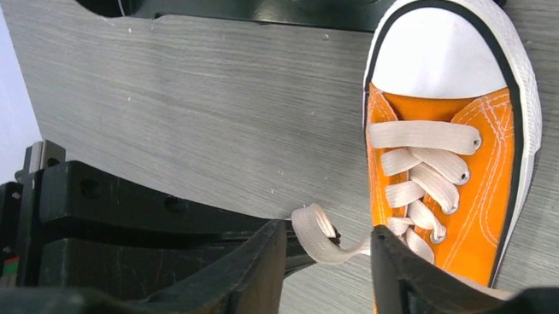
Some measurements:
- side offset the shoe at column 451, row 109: right 56 millimetres
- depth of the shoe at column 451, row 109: 167 millimetres
